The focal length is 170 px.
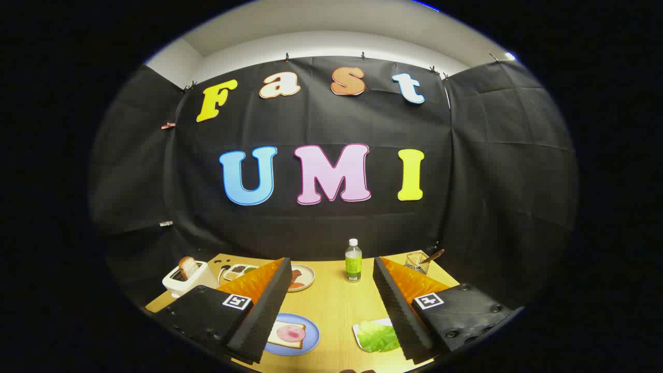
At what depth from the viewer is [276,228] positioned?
0.80 m

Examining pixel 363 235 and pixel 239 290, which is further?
pixel 363 235

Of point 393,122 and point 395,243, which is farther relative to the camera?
point 395,243

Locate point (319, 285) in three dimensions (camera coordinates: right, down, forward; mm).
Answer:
(-67, 411, 573)

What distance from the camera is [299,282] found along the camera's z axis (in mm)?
574

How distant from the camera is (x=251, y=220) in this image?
785 mm

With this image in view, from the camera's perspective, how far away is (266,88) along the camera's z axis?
2.365 ft

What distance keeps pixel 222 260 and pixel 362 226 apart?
78.9 centimetres

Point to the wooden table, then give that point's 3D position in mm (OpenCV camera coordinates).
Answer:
(334, 305), at (-7, 426, 444)

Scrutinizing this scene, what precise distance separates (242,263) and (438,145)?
4.278 feet

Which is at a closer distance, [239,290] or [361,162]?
[239,290]

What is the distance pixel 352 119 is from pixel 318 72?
1.363 ft

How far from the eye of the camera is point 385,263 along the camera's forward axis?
0.13 meters

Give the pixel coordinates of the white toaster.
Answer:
[186,282]

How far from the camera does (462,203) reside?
79.7 centimetres

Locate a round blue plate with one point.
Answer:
(310, 336)

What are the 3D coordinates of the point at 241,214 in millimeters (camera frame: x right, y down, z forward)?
(-495, 126, 778)

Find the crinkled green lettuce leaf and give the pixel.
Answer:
[378,336]

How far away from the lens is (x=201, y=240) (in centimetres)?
77.7

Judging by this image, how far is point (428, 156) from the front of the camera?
2.712 ft

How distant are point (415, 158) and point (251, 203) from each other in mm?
888
